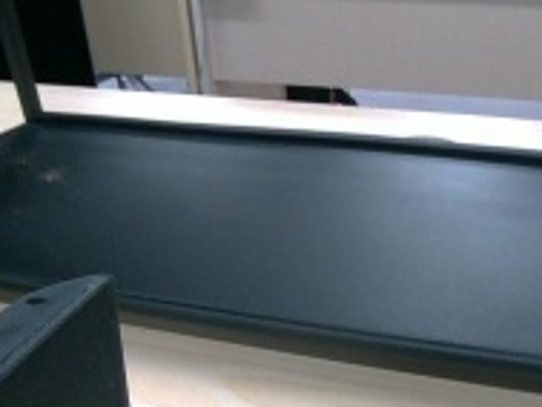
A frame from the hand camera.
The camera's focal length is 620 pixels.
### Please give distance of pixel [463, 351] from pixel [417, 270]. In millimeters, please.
52 millimeters

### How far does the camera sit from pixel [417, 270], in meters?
0.211 meters

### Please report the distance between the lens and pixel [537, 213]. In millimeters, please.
242 millimeters

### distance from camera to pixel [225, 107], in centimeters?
45.3 centimeters

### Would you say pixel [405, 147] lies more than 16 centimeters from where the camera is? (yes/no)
Yes

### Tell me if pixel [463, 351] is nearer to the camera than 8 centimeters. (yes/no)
No

